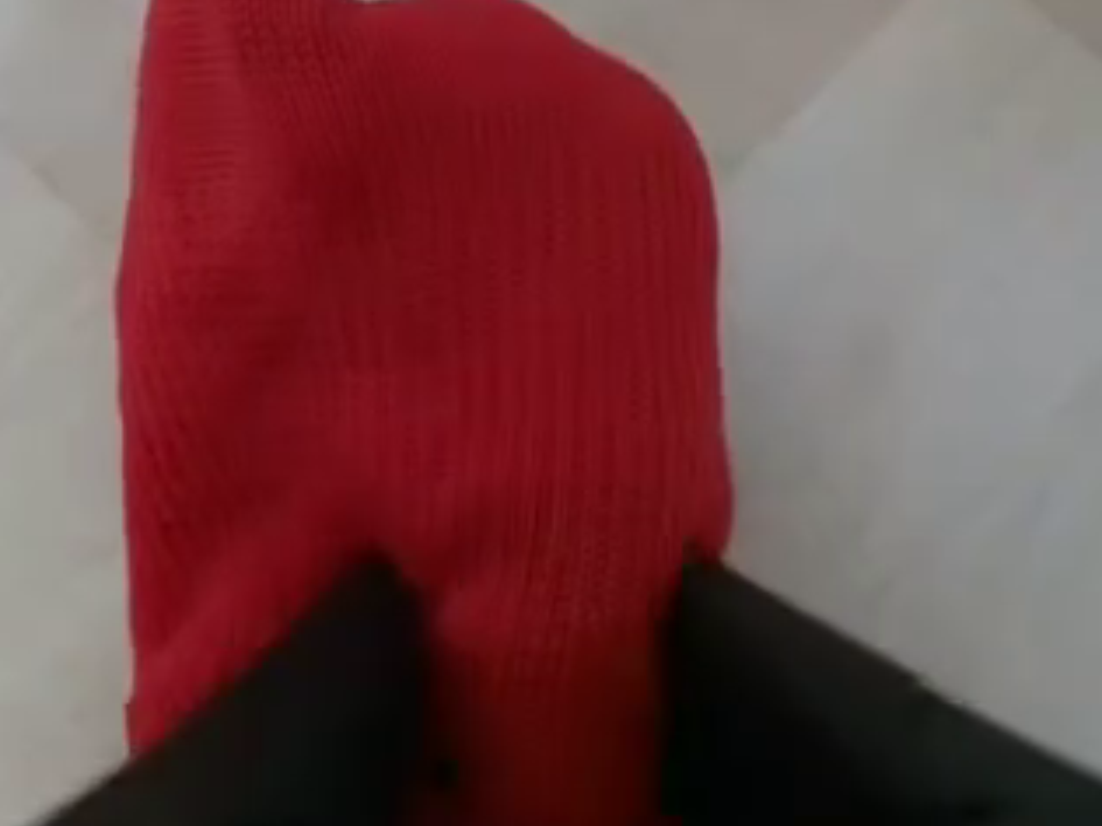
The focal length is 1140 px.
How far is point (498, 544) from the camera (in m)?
0.089
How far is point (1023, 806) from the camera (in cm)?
5.9
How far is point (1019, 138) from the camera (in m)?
0.134
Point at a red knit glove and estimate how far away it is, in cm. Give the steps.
Position in the image: (414, 288)
Opposite edges: (123, 372), (719, 424)
Apparent span = sqrt((719 - 123)**2 + (424 - 372)**2) = 598 px
True span ~ 5.2 cm
Distance from the camera = focal length * true span / apparent span = 1140 * 5.2 / 598 = 9.9 cm
